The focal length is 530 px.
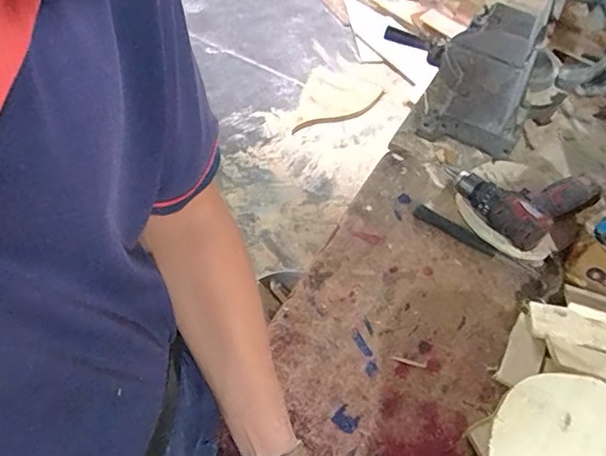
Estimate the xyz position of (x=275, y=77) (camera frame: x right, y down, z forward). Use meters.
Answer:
(-0.110, -0.603, 2.134)

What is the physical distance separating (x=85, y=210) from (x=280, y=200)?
1502 mm

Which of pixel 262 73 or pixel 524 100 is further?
pixel 262 73

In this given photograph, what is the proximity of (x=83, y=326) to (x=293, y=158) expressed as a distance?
1.629 meters

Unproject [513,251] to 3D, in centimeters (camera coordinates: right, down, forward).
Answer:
(30.8, 3.5, 79.1)

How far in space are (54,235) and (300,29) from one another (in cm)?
224.8

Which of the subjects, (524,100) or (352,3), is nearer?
(524,100)

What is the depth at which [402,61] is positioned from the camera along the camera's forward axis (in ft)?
7.221

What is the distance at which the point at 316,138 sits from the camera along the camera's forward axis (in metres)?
1.943

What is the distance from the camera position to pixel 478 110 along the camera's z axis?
0.918 metres

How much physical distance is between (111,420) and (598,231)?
720mm

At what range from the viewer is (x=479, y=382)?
66.3 centimetres

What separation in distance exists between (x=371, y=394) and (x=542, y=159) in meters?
0.547

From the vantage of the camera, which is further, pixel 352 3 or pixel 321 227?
pixel 352 3

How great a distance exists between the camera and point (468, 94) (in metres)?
0.965

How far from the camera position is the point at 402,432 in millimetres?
619

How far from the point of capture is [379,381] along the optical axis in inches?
25.80

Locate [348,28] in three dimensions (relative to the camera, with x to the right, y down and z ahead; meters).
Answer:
(0.196, -0.866, 2.337)

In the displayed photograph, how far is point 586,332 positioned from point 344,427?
339 millimetres

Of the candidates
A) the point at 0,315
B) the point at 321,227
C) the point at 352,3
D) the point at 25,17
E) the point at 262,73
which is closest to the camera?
the point at 25,17

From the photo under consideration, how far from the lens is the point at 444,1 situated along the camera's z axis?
252.3cm

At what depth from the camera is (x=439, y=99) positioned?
1.002m

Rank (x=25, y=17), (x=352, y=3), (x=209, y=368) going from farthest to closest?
1. (x=352, y=3)
2. (x=209, y=368)
3. (x=25, y=17)
